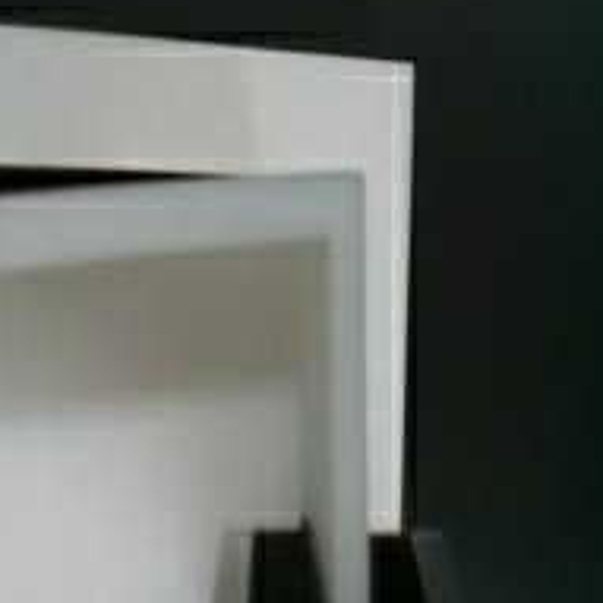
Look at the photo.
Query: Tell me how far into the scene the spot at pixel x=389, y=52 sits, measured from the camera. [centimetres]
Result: It's about 18.2 cm away.
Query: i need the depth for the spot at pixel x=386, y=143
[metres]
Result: That's 0.154 m.
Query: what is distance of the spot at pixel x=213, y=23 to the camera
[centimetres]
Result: About 16.9 cm from the camera.
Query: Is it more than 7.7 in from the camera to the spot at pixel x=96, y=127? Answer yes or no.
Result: no
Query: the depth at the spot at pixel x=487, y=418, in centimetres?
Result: Depth: 19.9 cm.
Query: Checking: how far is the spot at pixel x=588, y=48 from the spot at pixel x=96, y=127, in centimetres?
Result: Somewhere around 18.2 cm.
